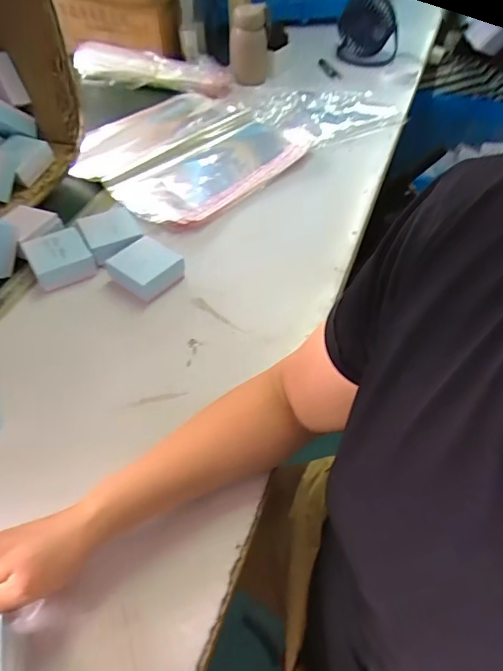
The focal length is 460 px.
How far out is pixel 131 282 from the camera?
0.62 meters

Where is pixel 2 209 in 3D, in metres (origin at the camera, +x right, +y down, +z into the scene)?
(-0.383, -0.192, 0.735)

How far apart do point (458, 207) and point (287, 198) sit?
56.6 centimetres

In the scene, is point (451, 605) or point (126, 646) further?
point (126, 646)

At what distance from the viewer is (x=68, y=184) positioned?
810mm

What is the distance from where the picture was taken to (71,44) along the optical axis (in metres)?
1.23

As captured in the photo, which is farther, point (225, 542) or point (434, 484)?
point (225, 542)

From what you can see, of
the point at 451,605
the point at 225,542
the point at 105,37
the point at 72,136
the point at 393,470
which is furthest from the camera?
the point at 105,37

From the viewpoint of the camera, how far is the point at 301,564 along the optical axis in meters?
0.53

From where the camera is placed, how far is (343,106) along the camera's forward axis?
3.214 ft

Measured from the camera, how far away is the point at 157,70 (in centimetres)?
102.9

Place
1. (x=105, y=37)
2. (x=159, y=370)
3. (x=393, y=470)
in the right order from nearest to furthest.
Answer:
(x=393, y=470), (x=159, y=370), (x=105, y=37)

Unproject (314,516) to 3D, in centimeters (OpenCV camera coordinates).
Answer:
(7.8, 22.3, 55.7)

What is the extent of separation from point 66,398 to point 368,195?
0.58 meters

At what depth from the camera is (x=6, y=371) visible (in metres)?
0.53

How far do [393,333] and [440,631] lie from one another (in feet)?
0.53

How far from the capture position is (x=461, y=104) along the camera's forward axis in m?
1.55

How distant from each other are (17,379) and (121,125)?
60.6cm

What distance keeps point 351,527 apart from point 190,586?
0.607ft

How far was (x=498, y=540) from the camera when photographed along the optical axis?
0.670ft

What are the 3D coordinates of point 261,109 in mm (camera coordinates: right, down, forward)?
(21, -458, 956)

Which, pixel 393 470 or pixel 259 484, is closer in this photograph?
pixel 393 470

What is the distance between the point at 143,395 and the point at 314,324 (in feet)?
0.78
